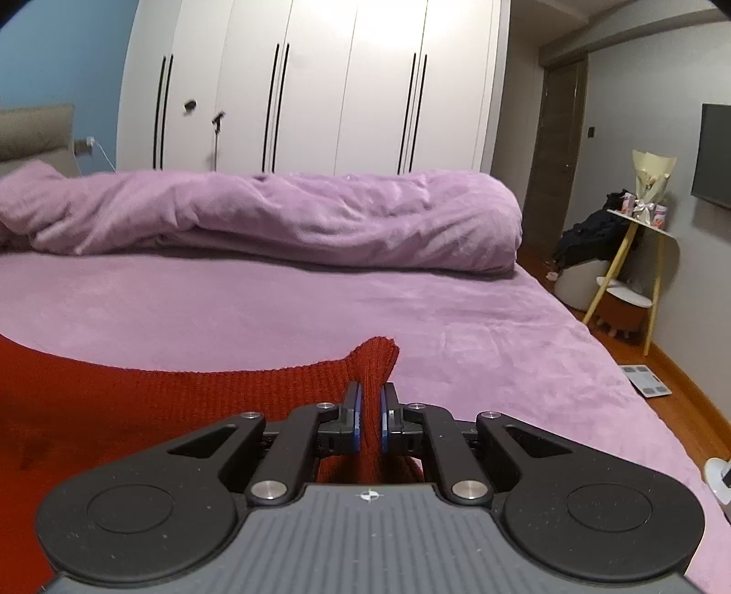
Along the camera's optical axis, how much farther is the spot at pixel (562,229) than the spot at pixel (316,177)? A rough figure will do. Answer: 6 feet
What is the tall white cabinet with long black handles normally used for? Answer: It is normally used for storing clothes and other belongings.
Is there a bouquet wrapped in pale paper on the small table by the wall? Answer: Yes, there is.
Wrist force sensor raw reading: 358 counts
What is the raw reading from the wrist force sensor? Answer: 358 counts
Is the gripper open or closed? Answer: Closed, pinching red fabric.
